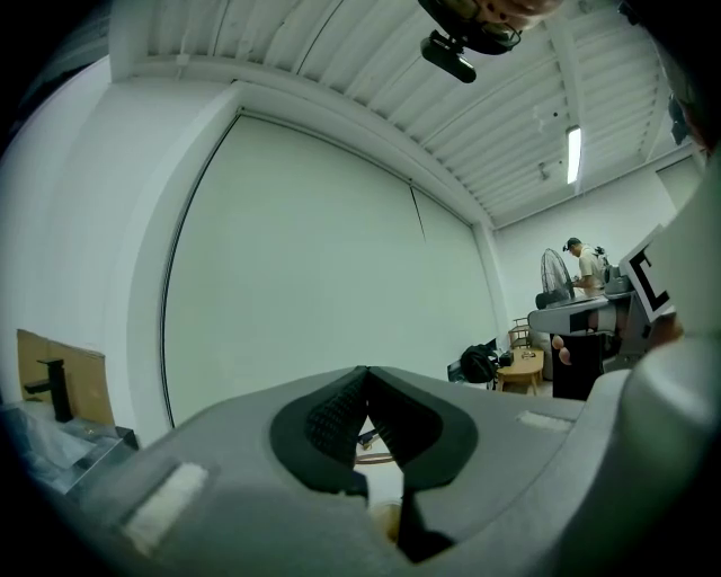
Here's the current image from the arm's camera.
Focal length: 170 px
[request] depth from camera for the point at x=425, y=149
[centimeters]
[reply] 161.0 centimeters.
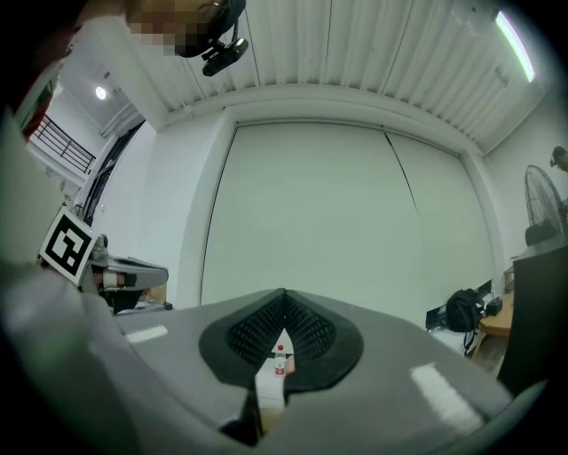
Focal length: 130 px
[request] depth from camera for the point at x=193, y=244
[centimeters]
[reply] 80.6 centimeters.
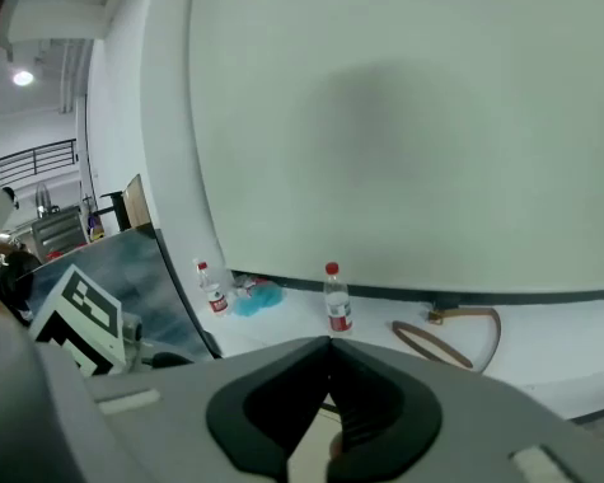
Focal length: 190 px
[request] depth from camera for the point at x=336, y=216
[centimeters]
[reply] 51.9 centimeters.
